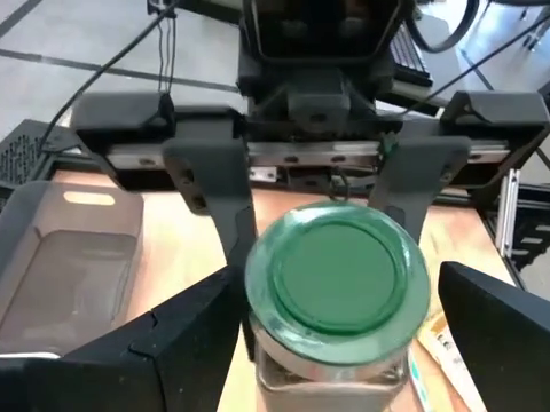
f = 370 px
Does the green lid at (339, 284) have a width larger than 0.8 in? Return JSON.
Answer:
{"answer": true}
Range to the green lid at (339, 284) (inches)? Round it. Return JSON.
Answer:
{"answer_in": 3}
